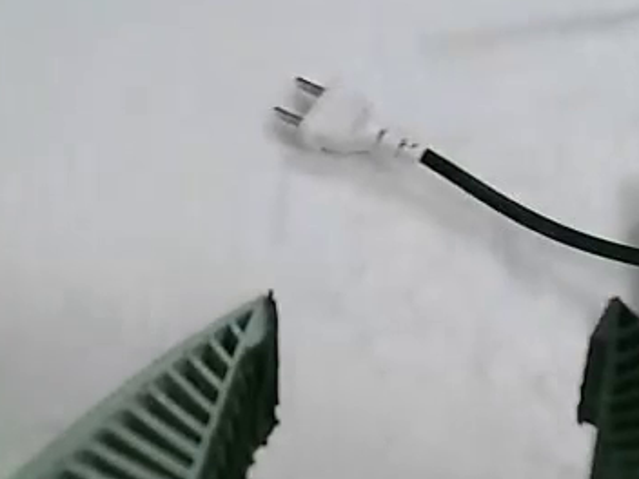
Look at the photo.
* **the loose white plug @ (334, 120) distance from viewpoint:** 0.231 m
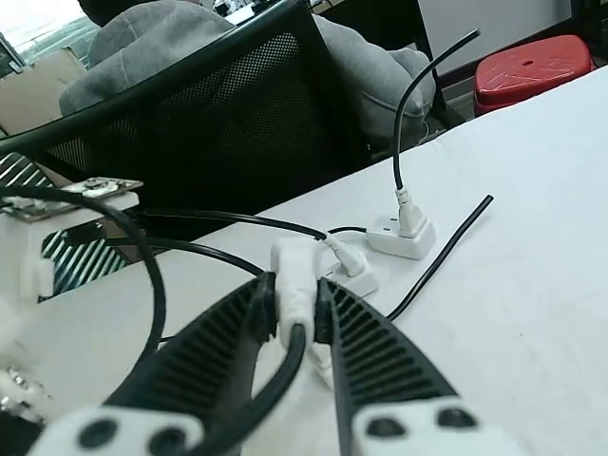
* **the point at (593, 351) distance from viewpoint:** 0.230 m
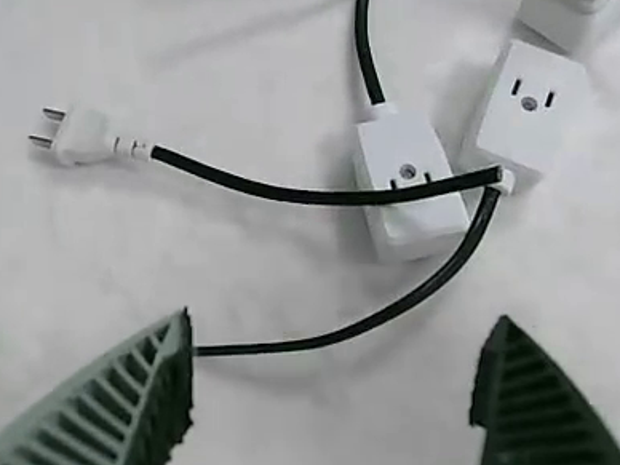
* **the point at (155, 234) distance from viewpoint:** 0.236 m
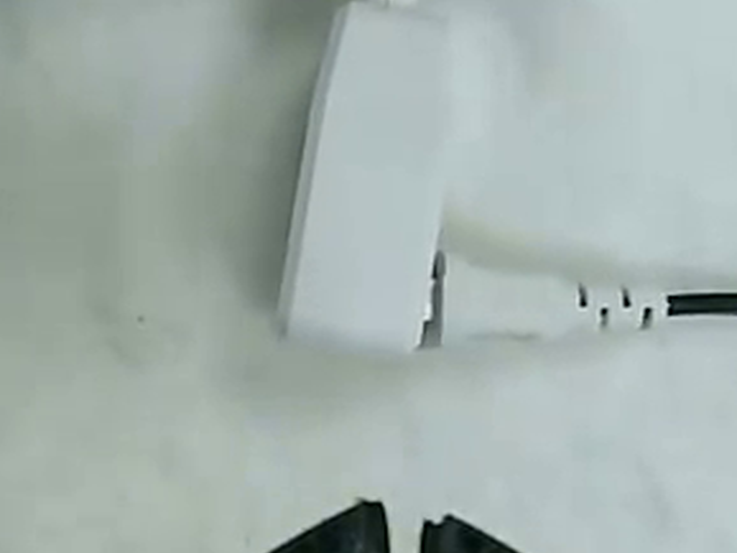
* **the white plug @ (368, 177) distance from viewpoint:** 0.165 m
